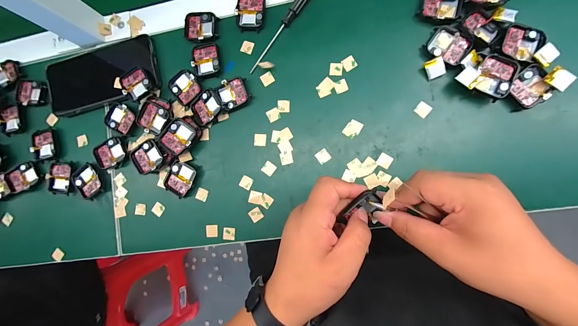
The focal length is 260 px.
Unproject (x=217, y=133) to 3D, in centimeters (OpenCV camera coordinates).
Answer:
(-9.6, -3.9, 35.2)

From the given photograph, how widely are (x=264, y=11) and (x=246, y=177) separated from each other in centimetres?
21.4

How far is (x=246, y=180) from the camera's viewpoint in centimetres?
34.1

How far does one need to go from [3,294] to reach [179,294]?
527 mm

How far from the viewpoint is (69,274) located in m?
0.591

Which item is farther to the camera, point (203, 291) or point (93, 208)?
point (203, 291)

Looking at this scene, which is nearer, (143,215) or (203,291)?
(143,215)

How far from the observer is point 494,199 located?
18.6cm

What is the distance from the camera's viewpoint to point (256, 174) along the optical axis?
1.115ft

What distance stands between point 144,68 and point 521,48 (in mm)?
454

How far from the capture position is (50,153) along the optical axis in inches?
14.98

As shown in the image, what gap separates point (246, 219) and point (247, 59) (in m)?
0.208

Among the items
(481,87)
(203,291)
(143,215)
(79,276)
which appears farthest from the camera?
(203,291)

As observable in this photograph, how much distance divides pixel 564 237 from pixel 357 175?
1286 millimetres

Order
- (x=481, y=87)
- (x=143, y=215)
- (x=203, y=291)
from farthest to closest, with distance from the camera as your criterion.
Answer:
1. (x=203, y=291)
2. (x=143, y=215)
3. (x=481, y=87)

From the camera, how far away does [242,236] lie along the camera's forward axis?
0.342 m

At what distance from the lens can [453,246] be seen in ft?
0.662

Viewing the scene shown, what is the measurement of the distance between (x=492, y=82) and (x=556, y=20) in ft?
0.366

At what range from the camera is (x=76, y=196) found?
0.373m

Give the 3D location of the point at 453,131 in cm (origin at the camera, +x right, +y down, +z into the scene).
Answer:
(19.2, -3.7, 30.7)

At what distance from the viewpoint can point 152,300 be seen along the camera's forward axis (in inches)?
45.64

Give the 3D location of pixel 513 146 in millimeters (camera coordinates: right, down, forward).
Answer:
(256, -19, 301)

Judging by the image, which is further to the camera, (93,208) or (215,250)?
(215,250)
